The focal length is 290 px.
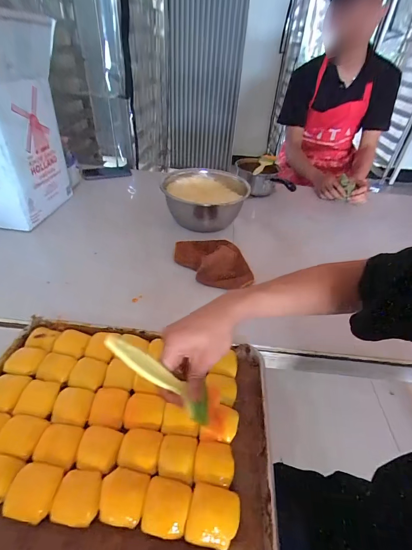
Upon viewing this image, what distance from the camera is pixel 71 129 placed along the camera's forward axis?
147.4 centimetres

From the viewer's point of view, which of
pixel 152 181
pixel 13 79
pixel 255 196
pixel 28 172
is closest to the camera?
pixel 13 79

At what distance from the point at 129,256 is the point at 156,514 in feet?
2.40

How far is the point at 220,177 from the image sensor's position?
908mm

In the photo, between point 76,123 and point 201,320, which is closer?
point 201,320

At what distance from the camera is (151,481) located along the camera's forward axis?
0.33 metres

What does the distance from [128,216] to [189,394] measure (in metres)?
0.72

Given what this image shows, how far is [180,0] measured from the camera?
4.466 ft

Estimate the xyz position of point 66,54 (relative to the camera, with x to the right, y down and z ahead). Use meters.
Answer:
(-0.533, -0.839, 1.090)

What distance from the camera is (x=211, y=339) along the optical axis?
1.057ft

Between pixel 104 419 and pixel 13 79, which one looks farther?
pixel 13 79

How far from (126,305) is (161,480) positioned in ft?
2.21

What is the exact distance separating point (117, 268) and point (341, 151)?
112.5 cm

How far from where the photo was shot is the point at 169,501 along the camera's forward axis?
12.65 inches

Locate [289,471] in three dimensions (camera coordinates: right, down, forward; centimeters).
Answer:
(13.4, 31.5, 46.0)

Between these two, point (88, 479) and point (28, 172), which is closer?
point (88, 479)

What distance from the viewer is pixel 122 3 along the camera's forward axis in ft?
2.63

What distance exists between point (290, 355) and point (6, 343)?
50.1 cm

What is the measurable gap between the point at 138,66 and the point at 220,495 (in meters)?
1.37

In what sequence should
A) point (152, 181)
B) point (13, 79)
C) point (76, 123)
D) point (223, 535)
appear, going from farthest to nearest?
point (76, 123)
point (152, 181)
point (13, 79)
point (223, 535)

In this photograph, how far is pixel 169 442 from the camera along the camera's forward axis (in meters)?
0.37

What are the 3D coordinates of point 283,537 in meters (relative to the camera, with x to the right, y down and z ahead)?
(0.107, 0.364, 0.397)

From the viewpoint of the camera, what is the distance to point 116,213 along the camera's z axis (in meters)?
0.93
